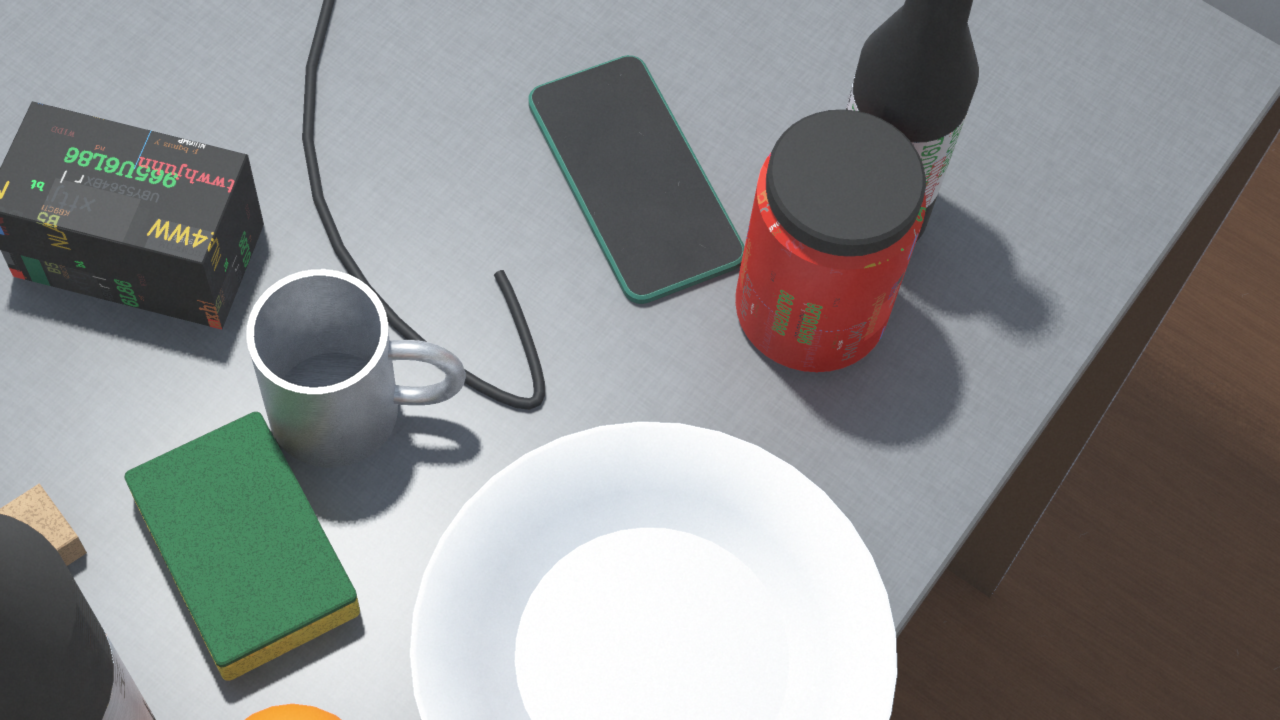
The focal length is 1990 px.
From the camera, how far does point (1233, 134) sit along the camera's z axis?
1.15 meters

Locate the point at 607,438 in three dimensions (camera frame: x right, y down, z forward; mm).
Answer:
(-17, 40, 1017)

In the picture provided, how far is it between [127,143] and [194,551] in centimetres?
21.6

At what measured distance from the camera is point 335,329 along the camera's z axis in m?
1.03

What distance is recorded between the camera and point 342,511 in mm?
1015

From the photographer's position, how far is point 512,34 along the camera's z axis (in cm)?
115.2

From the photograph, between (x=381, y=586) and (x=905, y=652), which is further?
(x=905, y=652)

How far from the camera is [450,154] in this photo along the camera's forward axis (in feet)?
3.65

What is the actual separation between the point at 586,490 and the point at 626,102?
24.1 cm

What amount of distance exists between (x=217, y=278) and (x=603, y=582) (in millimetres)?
253

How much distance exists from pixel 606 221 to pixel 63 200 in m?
0.29

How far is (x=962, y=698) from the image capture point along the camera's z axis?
1.95 meters

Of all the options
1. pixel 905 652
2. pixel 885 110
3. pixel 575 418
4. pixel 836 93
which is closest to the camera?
pixel 885 110

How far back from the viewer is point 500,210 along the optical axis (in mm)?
1099

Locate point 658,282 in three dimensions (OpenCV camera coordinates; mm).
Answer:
(10, -42, 1075)

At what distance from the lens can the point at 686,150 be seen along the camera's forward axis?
3.653 feet

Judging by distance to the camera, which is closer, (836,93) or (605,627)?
(605,627)
